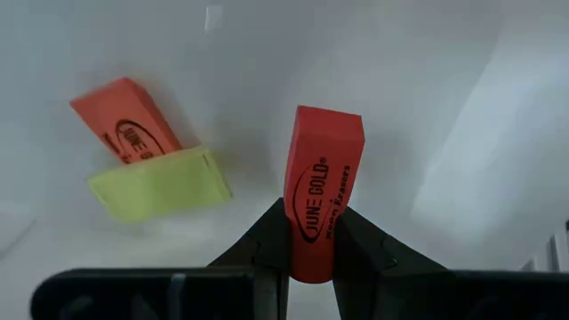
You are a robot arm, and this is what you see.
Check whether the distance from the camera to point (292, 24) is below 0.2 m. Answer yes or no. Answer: yes
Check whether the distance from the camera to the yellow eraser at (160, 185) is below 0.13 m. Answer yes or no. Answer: yes
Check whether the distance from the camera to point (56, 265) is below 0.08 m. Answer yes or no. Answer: no
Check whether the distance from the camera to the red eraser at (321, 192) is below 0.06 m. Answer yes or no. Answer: no
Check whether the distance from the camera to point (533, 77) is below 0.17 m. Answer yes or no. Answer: yes
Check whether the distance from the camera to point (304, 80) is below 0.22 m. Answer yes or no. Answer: yes
